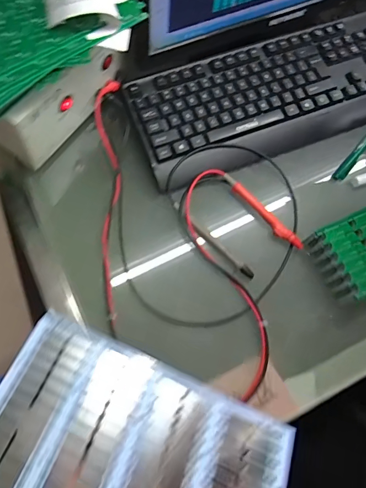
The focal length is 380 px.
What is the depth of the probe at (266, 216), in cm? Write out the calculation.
Edges: (225, 176), (303, 247)
Actual size ≈ 13.4 cm
Size in pixels = √((303 - 225)² + (247 - 176)²) = 105 px
Depth = focal length · actual size / size in pixels = 380 · 13.4 / 105 = 48.5 cm
